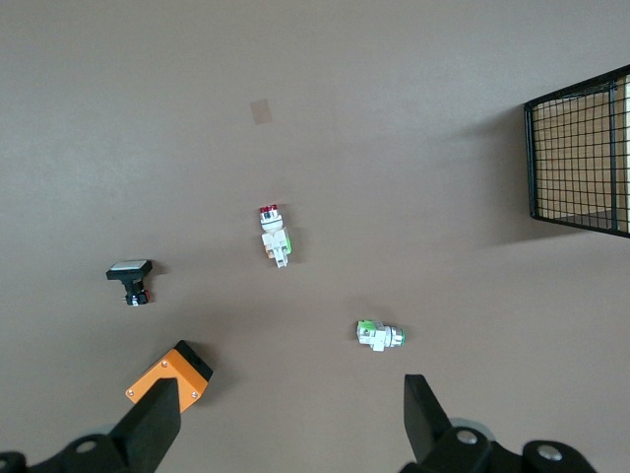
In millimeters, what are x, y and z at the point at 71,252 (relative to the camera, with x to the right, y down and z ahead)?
(-352, 17, 539)

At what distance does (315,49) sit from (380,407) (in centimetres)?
51.9

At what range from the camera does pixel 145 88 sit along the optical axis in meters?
0.50

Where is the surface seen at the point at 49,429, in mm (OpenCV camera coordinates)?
(-417, 292, 588)

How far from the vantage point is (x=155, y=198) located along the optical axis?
52.6cm

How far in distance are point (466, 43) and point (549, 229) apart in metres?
0.28

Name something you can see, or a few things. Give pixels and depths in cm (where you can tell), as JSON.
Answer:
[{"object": "orange-and-black block", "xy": [186, 372], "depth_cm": 51.0}, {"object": "white cap", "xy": [129, 279], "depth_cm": 51.3}, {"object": "wooden-topped wire rack", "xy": [580, 153]}]

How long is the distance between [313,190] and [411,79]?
194 mm

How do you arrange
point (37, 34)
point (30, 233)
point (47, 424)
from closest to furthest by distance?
point (37, 34), point (30, 233), point (47, 424)

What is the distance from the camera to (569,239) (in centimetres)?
53.5

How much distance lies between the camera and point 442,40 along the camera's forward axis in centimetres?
48.9

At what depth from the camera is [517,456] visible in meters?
0.10

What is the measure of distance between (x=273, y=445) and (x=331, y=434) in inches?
3.67

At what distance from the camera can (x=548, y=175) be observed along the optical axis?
1.669 ft

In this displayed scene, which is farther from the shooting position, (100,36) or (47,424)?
(47,424)

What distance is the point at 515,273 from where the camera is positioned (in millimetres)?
543

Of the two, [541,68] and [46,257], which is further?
[46,257]

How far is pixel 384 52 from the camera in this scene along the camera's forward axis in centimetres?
49.2
